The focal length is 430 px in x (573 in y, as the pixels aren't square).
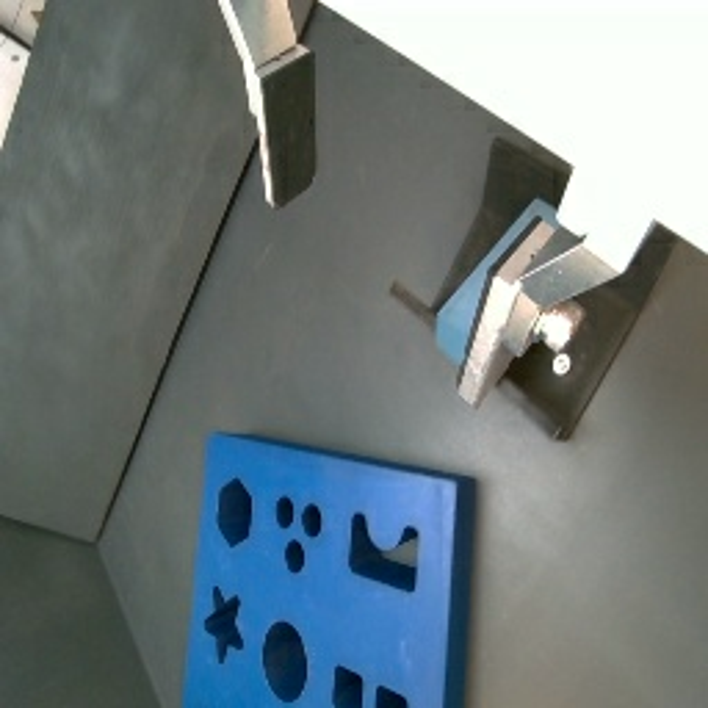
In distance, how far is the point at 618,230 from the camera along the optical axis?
0.278 feet

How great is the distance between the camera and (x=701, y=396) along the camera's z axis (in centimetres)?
25.5

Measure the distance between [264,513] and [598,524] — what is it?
0.242 m

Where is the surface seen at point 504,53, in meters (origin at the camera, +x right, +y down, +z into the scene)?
(0.027, -0.038, 0.072)

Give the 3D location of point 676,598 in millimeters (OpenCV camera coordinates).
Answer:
(194, 107, 252)

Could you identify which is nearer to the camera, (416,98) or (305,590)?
(305,590)

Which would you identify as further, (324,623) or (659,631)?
(324,623)

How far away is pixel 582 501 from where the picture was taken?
28.1 cm

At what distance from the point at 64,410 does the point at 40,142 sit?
8.63 inches

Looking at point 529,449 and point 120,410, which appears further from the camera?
point 120,410

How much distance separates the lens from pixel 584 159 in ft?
0.223

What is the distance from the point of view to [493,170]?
0.306 metres

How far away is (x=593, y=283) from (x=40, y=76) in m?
0.507

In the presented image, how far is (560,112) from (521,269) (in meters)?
0.039

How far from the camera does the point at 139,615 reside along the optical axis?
0.492 metres

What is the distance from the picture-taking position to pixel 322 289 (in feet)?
1.336

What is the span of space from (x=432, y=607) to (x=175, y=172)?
1.307 ft

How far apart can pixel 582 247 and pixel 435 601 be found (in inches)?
8.96

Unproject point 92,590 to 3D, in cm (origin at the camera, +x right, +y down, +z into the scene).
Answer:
(-30.0, 20.8, 50.8)

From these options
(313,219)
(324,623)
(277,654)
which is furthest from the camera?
(313,219)

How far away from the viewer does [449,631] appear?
0.274 metres

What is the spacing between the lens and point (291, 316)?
42.3 centimetres

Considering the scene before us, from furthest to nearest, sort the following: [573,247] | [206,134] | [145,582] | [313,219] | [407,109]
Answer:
[145,582]
[206,134]
[313,219]
[407,109]
[573,247]
